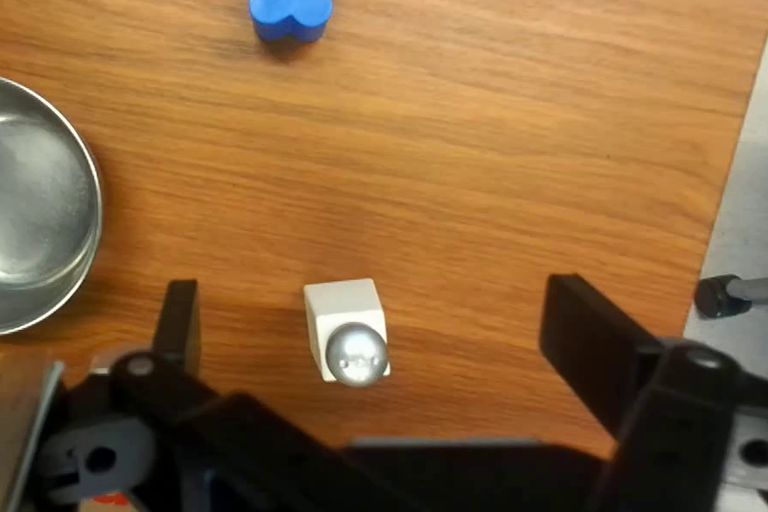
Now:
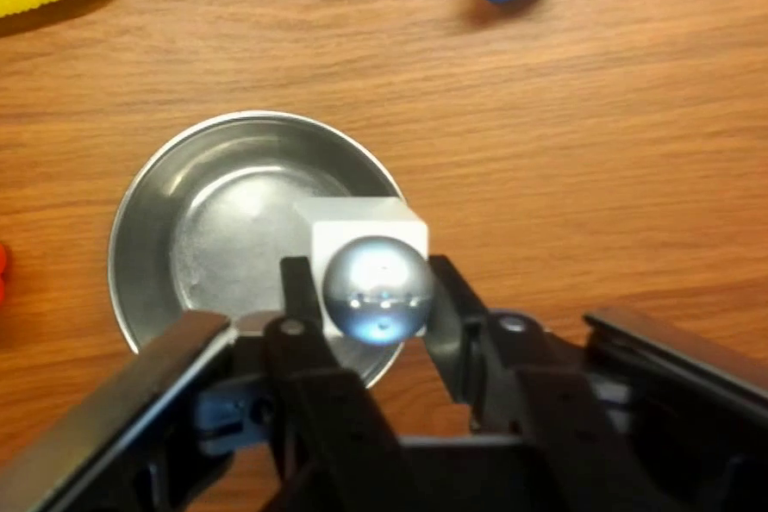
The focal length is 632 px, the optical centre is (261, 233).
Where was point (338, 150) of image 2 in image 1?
[64, 129]
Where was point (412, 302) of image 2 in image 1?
moved
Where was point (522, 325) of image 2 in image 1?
on the gripper
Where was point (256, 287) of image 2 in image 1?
[0, 217]
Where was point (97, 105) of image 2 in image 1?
out of view
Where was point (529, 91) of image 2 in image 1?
[266, 123]
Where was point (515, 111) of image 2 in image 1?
[250, 136]
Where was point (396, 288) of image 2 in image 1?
moved
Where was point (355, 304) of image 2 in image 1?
moved
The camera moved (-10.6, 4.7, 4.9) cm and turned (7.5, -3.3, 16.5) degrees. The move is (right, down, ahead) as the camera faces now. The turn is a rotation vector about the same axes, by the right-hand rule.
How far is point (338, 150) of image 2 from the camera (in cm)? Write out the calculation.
In image 1: (64, 129)
Lens distortion: small
Corrected for the turn = (64, 129) rotated by (-7.5, 3.3, -16.5) degrees = (95, 266)
Parallax in x = 95 - 338 = -243 px
Pixels from centre = 95 - 261 = -166 px
Depth = (focal length × move right - pixels from centre × move ahead) / parallax = (632 × (-10.6) - (-166) × 4.9) / (-243) = (-6699.2 - (-813.4)) / (-243) = -5885.8 / (-243) = 24.2 cm
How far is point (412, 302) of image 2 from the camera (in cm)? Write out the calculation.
In image 1: it moved, so can't triangulate
Estimated depth ≈ 14.9 cm
